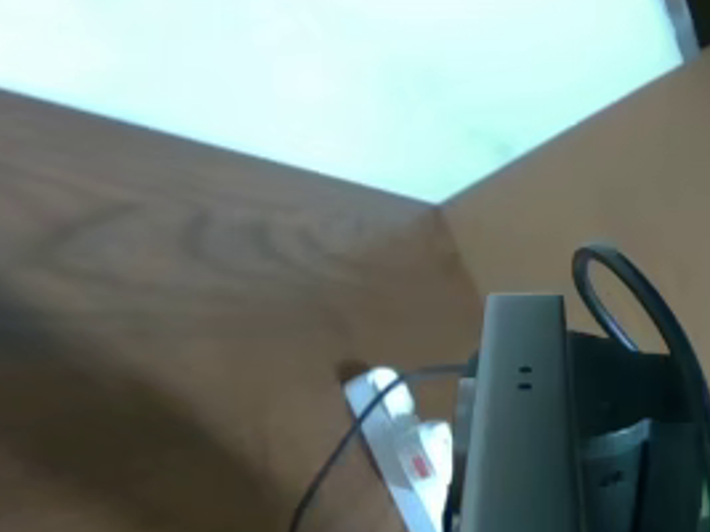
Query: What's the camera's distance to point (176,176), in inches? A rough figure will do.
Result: It's about 26 in away.
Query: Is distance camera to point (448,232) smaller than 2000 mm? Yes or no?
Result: yes
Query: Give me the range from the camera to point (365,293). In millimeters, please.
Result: Somewhere near 832 mm.
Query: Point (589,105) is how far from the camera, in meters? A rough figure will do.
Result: Its depth is about 1.00 m.
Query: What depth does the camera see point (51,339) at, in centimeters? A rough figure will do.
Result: It's about 48 cm away.
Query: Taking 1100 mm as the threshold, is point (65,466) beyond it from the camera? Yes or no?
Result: no
